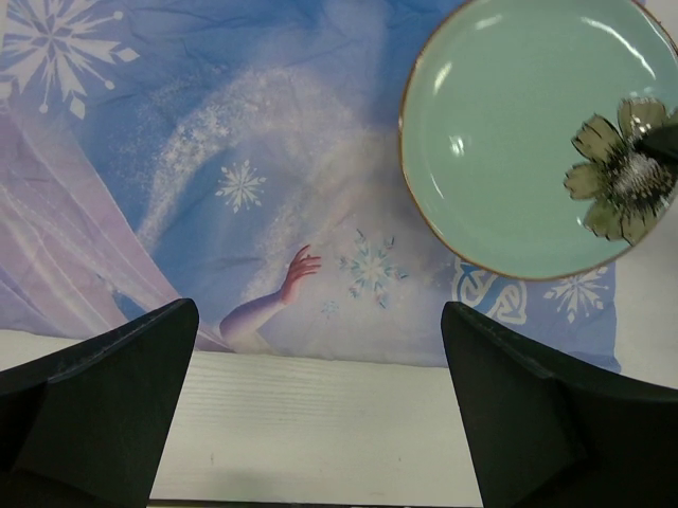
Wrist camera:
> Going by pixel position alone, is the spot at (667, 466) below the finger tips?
Yep.
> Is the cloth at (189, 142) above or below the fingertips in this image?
In the image, the cloth at (189, 142) is above the fingertips.
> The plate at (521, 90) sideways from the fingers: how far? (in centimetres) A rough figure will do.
13 centimetres right, more or less.
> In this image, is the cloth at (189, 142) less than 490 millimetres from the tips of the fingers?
yep
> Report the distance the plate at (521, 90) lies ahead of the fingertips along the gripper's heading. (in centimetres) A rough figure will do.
18 centimetres along the approach axis.
